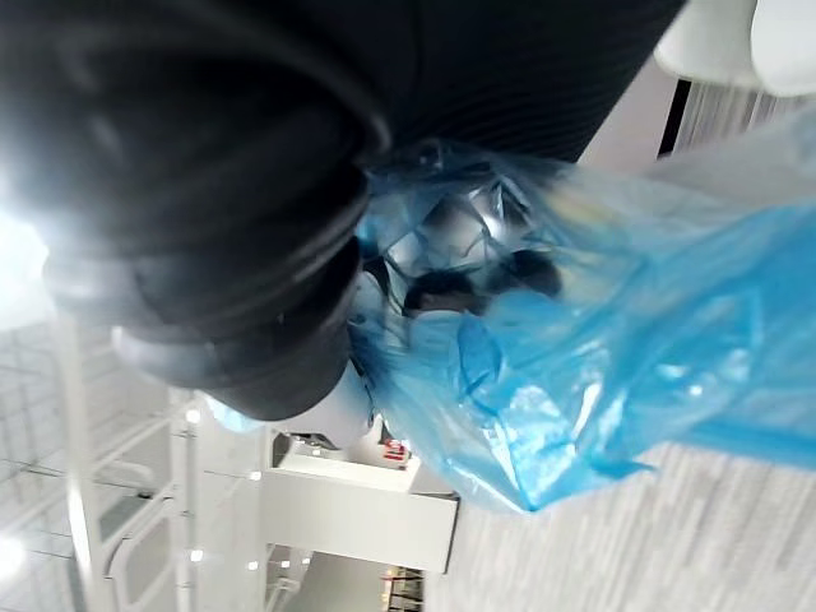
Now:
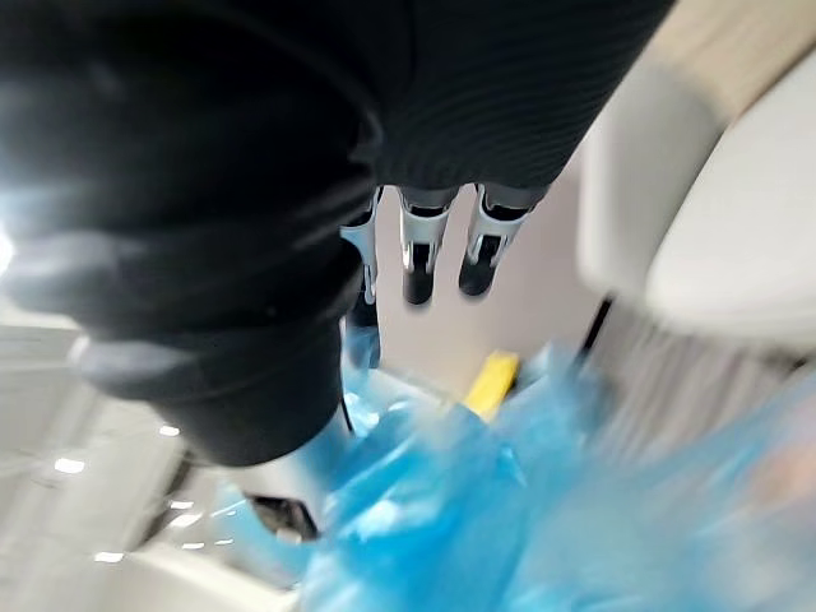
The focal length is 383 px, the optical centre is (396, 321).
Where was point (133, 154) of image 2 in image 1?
on the gripper
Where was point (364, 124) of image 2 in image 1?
on the gripper
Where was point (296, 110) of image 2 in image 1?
on the gripper
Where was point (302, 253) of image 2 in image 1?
on the gripper
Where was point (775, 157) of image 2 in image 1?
out of view
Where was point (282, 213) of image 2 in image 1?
on the gripper
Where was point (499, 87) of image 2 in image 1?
on the gripper
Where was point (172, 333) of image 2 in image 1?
on the gripper
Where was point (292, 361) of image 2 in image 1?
on the gripper
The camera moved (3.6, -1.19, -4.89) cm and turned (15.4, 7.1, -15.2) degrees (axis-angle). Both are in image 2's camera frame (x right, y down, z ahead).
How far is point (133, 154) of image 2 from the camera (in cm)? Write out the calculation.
In image 1: it moves with the camera, so can't triangulate
Depth by eye ≈ 4.0 cm
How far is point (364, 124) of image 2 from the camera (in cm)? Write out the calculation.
In image 1: it moves with the camera, so can't triangulate
Depth by eye ≈ 4.7 cm
